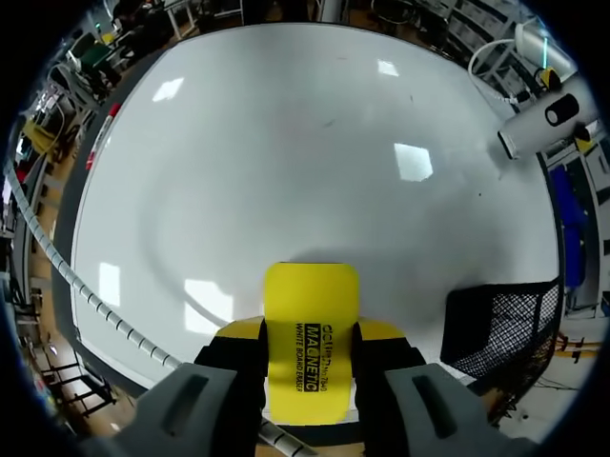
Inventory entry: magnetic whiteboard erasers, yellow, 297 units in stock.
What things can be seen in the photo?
A yellow magnetic whiteboard eraser, gripper fingers, a glossy white surface, a black mesh holder, a red and white marker, a spiral-wrapped cable and a cluttered room behind.
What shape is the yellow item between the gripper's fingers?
A rectangle with rounded corners
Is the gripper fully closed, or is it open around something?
Open around a yellow eraser
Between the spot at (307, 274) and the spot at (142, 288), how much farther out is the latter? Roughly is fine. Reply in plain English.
Along the viewing axis, the spot at (142, 288) lies beyond the spot at (307, 274) by 3cm.
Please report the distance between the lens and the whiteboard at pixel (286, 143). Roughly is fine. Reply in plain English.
The distance from the camera to the whiteboard at pixel (286, 143) is 16cm.
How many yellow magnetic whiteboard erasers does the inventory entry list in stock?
The entry lists 297 units in stock.
